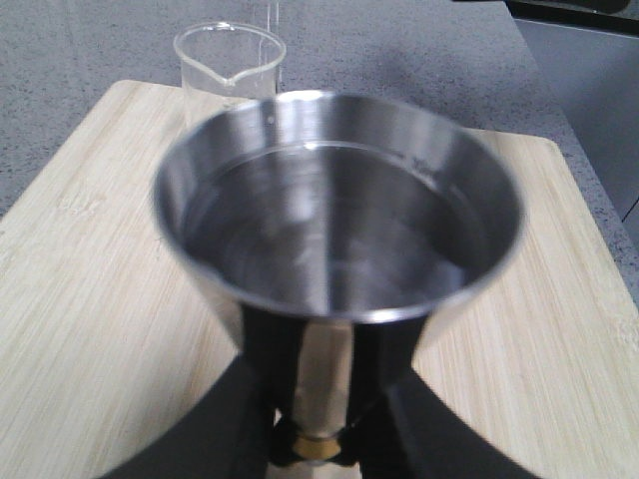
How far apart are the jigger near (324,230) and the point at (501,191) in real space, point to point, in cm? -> about 3.7 centimeters
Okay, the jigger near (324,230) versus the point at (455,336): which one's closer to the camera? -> the jigger near (324,230)
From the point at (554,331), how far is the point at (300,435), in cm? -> about 15.3 centimeters
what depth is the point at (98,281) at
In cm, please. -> about 19.6 centimeters
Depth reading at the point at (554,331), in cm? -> about 20.8 centimeters
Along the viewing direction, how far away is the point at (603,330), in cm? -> about 21.1 centimeters
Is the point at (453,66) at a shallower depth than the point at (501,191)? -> nope
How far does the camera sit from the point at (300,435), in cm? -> about 9.4 centimeters
